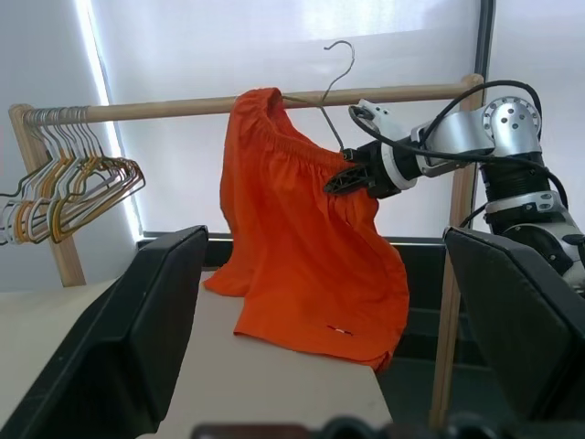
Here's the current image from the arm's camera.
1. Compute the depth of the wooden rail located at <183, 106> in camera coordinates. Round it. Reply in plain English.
Relative to the camera, the wooden rail located at <183, 106> sits at a depth of 69 centimeters.
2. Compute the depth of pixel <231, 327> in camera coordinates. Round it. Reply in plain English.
Relative to the camera, pixel <231, 327> sits at a depth of 55 centimeters.
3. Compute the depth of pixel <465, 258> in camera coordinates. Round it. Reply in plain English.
Relative to the camera, pixel <465, 258> sits at a depth of 10 centimeters.
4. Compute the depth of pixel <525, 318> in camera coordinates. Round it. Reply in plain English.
Relative to the camera, pixel <525, 318> sits at a depth of 7 centimeters.
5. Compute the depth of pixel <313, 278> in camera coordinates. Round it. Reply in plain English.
Relative to the camera, pixel <313, 278> sits at a depth of 59 centimeters.
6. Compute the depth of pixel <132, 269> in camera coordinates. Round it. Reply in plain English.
Relative to the camera, pixel <132, 269> sits at a depth of 7 centimeters.
